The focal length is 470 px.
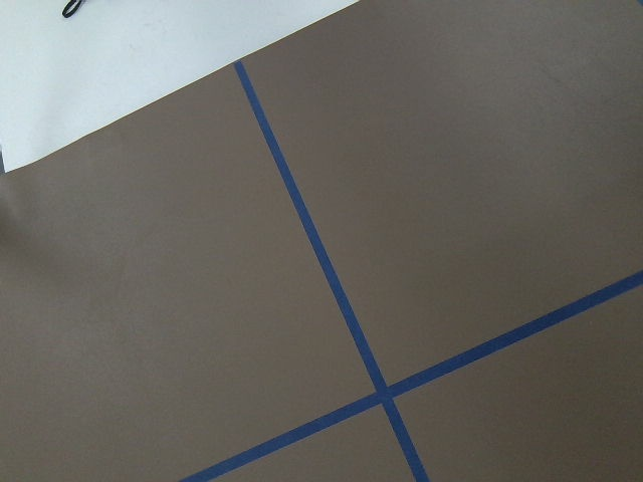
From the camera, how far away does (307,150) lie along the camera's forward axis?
485mm

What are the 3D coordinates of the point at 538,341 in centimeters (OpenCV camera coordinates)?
(17.8, 8.1, 38.5)

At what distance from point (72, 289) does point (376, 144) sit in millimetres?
348

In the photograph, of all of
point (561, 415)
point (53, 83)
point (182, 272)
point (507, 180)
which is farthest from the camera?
point (53, 83)

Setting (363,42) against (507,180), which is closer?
(507,180)

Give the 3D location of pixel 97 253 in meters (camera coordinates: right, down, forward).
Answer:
(-0.237, 0.010, 0.495)

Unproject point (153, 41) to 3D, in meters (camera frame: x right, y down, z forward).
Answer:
(-0.257, -0.308, 0.711)

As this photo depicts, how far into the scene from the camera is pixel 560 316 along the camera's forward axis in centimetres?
38.7

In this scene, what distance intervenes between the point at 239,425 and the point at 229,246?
168 mm

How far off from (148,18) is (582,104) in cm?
63.3

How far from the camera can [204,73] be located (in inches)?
26.45

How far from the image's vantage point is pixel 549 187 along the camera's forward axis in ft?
1.39

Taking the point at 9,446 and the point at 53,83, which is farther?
the point at 53,83

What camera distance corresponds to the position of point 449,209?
435mm

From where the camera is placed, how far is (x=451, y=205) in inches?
17.18

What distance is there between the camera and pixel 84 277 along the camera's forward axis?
48.8 centimetres

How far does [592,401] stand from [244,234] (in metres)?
0.33

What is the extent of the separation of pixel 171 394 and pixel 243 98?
31.7cm

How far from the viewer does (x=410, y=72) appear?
49.0 centimetres

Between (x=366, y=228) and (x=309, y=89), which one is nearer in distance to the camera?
(x=366, y=228)

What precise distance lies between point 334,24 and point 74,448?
0.51 meters

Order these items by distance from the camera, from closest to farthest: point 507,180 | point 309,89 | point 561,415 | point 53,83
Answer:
point 561,415
point 507,180
point 309,89
point 53,83

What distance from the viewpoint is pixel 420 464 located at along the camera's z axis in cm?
37.4
